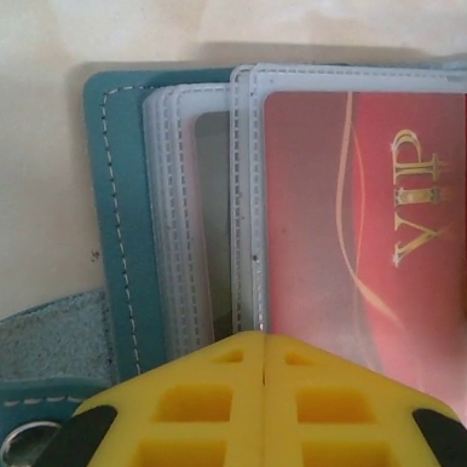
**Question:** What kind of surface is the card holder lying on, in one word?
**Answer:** Tabletop

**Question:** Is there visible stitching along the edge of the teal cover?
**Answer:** Yes, light-coloured stitching.

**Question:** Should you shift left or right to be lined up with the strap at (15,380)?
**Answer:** Left.

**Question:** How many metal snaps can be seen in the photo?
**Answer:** There is one metal snap.

